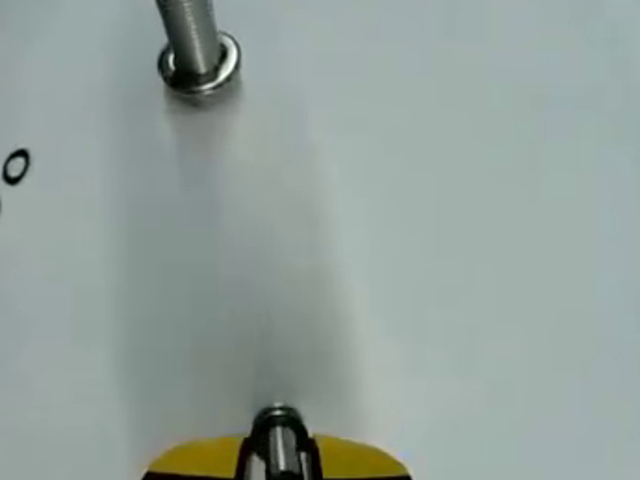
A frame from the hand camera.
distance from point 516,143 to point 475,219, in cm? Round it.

5

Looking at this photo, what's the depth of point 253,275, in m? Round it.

0.15

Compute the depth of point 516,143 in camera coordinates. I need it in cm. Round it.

18

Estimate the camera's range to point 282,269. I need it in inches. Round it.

6

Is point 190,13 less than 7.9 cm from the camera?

No.

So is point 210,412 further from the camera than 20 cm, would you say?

No.

